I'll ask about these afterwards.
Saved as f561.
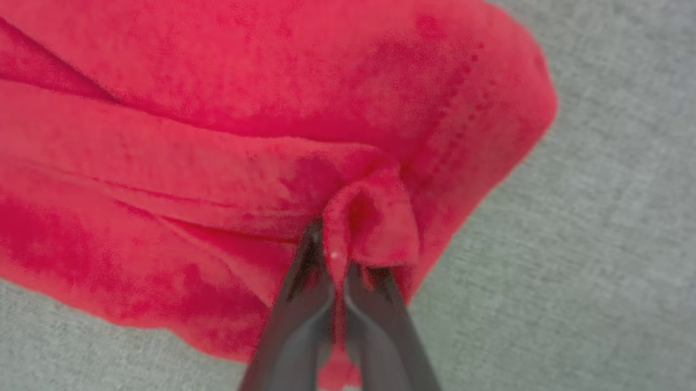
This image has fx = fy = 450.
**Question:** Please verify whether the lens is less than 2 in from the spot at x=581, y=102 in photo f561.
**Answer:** No

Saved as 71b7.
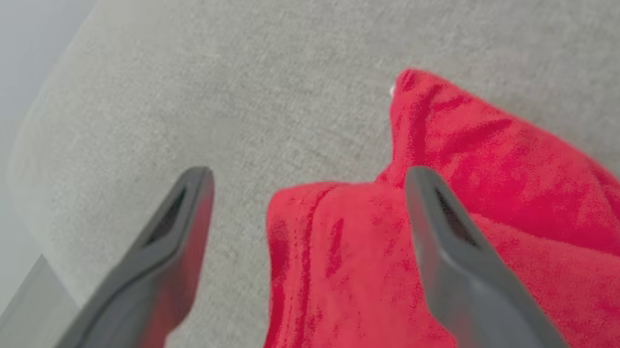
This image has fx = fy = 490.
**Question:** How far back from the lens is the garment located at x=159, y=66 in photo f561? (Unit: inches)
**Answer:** About 3.9 in from the camera.

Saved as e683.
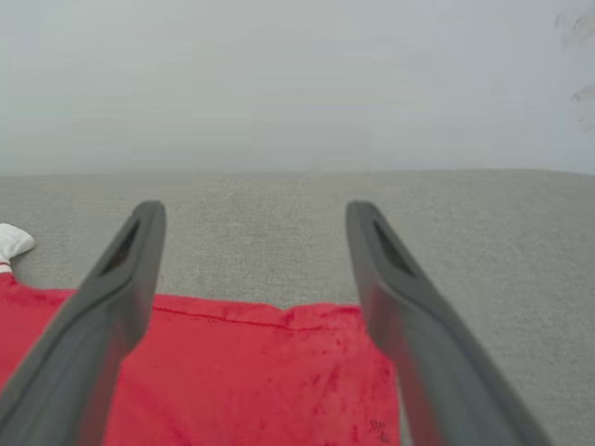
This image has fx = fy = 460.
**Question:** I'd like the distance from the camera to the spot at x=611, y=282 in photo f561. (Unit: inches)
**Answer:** Close to 4.7 in.

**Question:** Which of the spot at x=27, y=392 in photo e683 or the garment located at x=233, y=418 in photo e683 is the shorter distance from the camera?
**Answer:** The spot at x=27, y=392 in photo e683 is nearer the lens.

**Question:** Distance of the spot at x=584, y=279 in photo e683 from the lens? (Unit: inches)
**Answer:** It's about 13.7 in away.

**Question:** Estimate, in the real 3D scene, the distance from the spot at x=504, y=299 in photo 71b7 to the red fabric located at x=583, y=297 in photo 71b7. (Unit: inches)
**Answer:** It's about 2.6 in.

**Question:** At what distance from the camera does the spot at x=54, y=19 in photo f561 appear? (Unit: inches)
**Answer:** Looks like 3.8 in.

